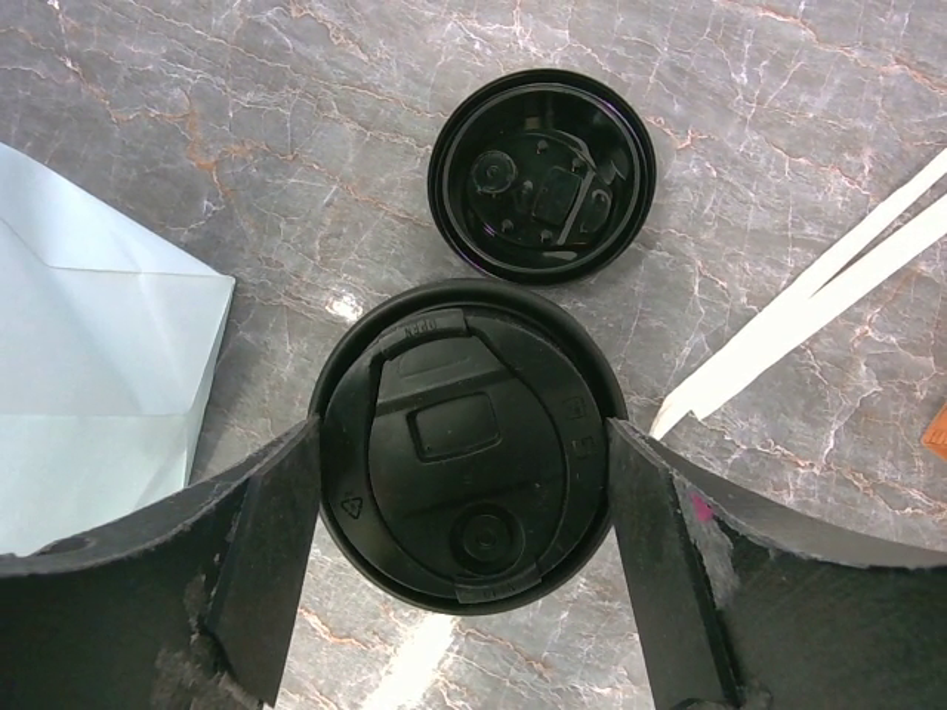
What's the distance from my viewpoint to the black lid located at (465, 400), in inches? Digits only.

5.7

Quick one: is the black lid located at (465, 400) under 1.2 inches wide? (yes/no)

no

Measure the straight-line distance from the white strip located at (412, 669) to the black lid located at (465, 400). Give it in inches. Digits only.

6.2

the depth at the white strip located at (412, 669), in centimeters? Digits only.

24.4

